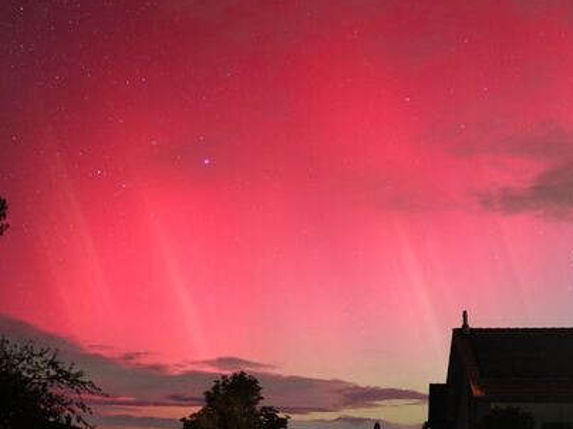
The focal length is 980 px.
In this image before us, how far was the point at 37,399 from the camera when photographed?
29600 millimetres

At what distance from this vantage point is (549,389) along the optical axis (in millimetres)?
32440

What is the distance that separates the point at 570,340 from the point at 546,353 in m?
1.44

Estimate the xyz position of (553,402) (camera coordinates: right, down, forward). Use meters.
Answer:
(8.49, 6.00, 31.93)

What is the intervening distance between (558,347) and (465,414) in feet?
13.1

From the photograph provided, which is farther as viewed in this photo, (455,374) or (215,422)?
(215,422)

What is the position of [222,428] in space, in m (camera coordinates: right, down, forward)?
(-3.54, 11.87, 54.25)

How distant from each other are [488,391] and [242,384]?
2523 cm

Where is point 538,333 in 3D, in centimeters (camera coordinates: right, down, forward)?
(904, 428, 3614)

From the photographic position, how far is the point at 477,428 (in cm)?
3244

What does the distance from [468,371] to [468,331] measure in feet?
9.76

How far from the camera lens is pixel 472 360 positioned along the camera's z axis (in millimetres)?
34682

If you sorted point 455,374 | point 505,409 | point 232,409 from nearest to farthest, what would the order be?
point 505,409 < point 455,374 < point 232,409

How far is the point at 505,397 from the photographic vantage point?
32.2 metres

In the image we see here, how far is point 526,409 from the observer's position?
32.1 m

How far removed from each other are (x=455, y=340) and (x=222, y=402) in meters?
21.4

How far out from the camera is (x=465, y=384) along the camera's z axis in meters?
35.3

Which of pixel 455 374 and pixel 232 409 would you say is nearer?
pixel 455 374

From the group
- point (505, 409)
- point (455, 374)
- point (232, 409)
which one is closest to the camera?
point (505, 409)

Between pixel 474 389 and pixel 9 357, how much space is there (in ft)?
49.1

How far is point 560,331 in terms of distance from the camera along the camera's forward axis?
3620cm

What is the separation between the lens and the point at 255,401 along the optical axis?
55.2 meters

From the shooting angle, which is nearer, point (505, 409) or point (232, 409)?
point (505, 409)
